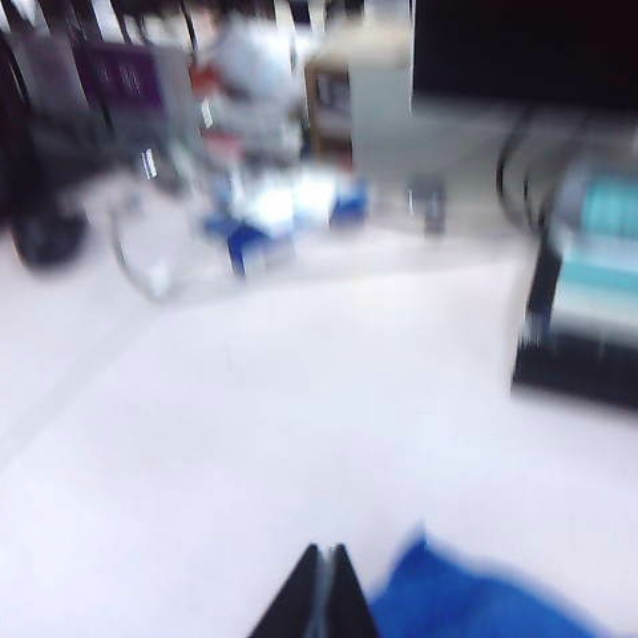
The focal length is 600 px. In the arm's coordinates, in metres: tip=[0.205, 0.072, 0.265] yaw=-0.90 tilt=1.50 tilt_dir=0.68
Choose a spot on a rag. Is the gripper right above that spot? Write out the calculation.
Rag: pixel (481, 605)
Going straight down, the gripper lands: below the picture
Error right in the picture ~ 0.052 m
Error up in the picture ~ 0.098 m
Picture right, in the arm's axes = (cos(yaw), sin(yaw)) = (cos(-0.90), sin(-0.90)) = (0.622, -0.783)
Picture up, in the arm's axes = (-sin(yaw), cos(yaw)) = (0.783, 0.622)
Move = error right * picture right + error up * picture up = 0.052 * (0.622, -0.783) + 0.098 * (0.783, 0.622) = (0.109, 0.020) m
Target = tip + move = (0.205, 0.072) + (0.109, 0.020) = (0.314, 0.092) m
Distance to move = sqrt(0.109**2 + 0.020**2) = 0.111 m
Lined up (within 0.02 m)? 0.111 >= 0.02, so no
